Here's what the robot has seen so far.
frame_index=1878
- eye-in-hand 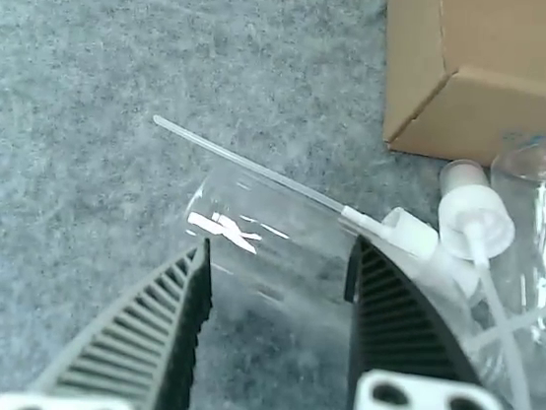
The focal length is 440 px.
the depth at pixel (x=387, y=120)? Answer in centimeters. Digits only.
21.3
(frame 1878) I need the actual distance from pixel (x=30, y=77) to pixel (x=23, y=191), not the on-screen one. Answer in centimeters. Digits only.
5.3
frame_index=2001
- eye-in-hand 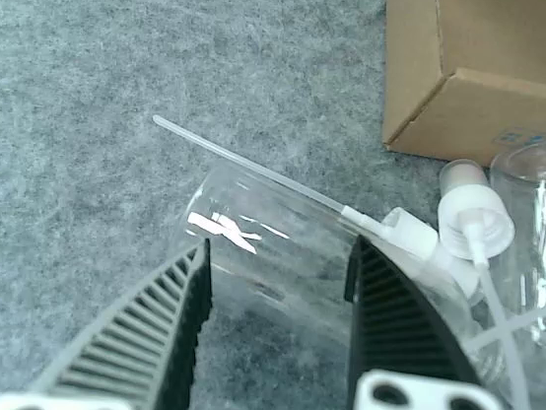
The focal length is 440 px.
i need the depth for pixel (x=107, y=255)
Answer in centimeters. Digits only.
16.4
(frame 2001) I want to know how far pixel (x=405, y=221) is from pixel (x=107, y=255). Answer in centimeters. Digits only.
11.4
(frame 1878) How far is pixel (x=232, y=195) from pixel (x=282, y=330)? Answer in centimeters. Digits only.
5.7
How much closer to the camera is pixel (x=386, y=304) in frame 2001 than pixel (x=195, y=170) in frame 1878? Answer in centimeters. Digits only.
7.1
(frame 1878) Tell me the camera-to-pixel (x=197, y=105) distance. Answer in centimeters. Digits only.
19.5
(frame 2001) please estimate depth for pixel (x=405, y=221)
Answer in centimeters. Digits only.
17.4
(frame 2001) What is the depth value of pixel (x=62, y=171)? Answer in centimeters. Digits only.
17.3
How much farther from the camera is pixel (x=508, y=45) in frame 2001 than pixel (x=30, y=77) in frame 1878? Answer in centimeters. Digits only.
6.8
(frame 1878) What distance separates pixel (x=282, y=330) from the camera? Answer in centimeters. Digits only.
16.5
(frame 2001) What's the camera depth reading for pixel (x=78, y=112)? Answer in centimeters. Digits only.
18.3
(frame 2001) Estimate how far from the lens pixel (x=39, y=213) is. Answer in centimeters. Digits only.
16.6
